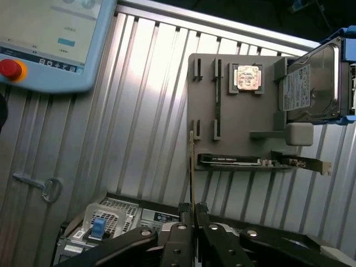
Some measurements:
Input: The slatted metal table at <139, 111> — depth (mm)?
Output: Around 406 mm.
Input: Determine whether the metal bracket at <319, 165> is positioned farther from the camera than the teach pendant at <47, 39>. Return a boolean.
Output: False
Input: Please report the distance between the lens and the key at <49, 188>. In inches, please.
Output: Around 15.6 in.
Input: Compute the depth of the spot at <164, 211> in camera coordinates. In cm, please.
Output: 39.3 cm or so.
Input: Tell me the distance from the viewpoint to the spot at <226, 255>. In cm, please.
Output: That's 8.0 cm.
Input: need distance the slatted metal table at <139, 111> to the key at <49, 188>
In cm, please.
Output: Roughly 21.8 cm.
